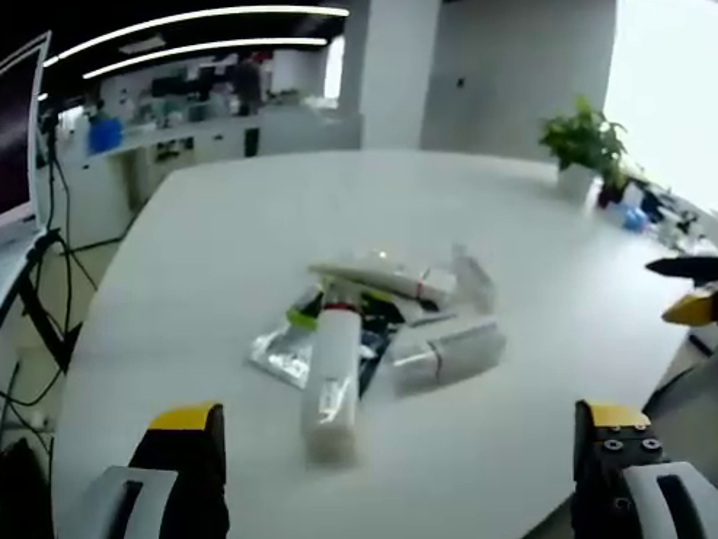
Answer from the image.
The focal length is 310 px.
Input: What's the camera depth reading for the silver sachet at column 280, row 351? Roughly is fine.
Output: roughly 283 millimetres
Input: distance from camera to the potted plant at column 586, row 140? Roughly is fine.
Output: roughly 763 millimetres
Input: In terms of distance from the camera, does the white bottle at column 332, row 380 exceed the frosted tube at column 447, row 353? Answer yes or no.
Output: no
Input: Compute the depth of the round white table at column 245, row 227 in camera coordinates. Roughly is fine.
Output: roughly 518 millimetres
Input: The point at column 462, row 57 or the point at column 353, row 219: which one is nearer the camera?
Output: the point at column 353, row 219
